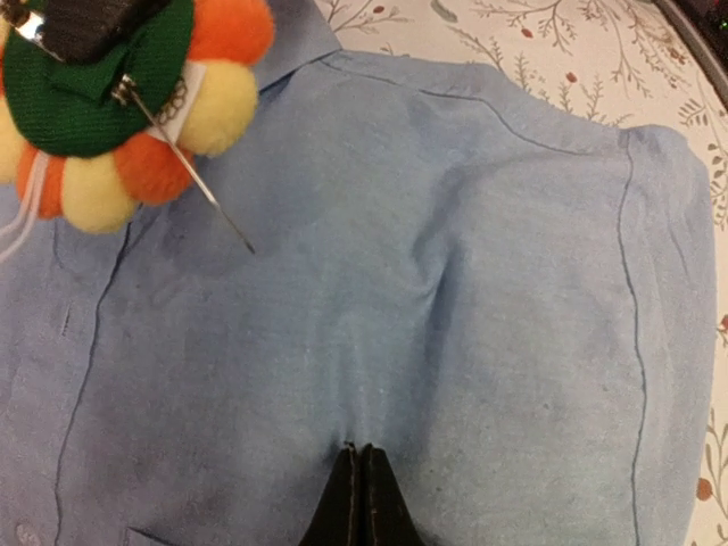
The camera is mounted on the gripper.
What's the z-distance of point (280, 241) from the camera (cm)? Around 11.4 centimetres
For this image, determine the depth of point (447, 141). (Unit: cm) Around 12.6 centimetres
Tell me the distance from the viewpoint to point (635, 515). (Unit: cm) Around 7.6 centimetres
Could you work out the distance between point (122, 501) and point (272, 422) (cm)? Around 5.7 centimetres
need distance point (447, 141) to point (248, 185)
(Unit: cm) Around 6.9 centimetres
